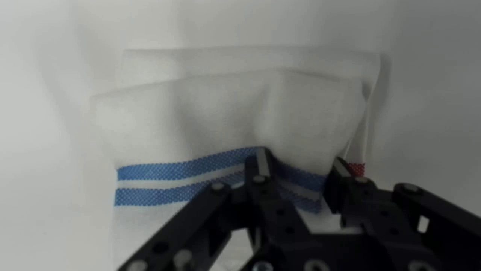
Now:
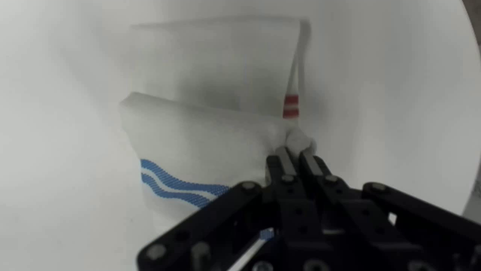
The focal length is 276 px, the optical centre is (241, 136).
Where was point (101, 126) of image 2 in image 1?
[101, 173]
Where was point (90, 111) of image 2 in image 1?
[92, 152]
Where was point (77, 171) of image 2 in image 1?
[56, 216]
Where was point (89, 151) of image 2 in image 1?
[77, 197]
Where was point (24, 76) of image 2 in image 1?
[21, 90]
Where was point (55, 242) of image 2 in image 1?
out of view
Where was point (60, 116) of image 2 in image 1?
[53, 148]
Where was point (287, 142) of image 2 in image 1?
moved
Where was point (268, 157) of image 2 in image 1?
moved
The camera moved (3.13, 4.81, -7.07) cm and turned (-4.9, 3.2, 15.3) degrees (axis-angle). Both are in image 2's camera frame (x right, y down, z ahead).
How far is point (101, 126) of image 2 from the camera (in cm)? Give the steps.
Match in image 1: (101, 173)
Lens distortion: small
Without the rotation = (101, 173) rotated by (4.9, -3.2, -15.3) degrees = (95, 188)
Disparity in y = 188 - 126 = 62 px
Pixels from centre = 188 - 136 = 52 px
Depth = (focal length * move down - pixels from centre * move ahead) / disparity = (276 * 4.81 - 52 * (-7.07)) / 62 = (1327.56 - (-367.64)) / 62 = 1695.2 / 62 = 27.3 cm
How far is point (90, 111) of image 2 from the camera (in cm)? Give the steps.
Match in image 1: (92, 152)
Lens distortion: small
Without the rotation = (92, 152) rotated by (4.9, -3.2, -15.3) degrees = (80, 171)
Disparity in y = 171 - 111 = 60 px
Pixels from centre = 171 - 136 = 35 px
Depth = (focal length * move down - pixels from centre * move ahead) / disparity = (276 * 4.81 - 35 * (-7.07)) / 60 = (1327.56 - (-247.45)) / 60 = 1575.01 / 60 = 26.3 cm
